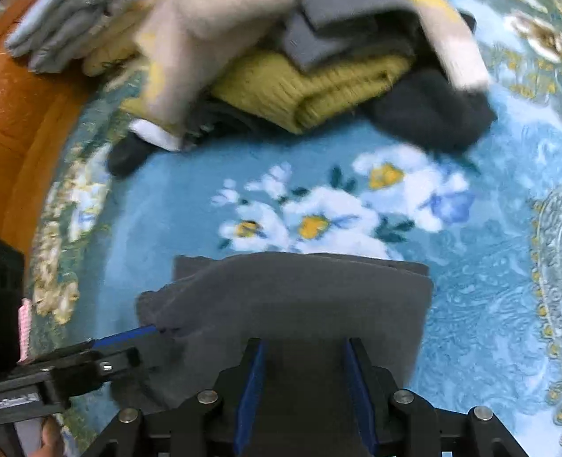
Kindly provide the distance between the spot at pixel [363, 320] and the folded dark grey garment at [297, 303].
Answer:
~0.034 meters
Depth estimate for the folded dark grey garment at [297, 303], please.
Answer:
Its depth is about 0.130 meters.
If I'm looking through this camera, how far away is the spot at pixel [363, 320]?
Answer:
The depth is 0.121 meters.
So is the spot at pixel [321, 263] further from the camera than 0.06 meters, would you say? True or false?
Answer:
True.
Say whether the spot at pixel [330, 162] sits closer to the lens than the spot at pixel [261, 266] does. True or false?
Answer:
False.
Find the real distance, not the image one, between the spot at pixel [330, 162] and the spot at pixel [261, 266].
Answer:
I'd say 0.134 meters.
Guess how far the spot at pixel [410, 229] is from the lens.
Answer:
About 0.189 meters.
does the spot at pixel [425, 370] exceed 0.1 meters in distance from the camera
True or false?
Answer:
True.
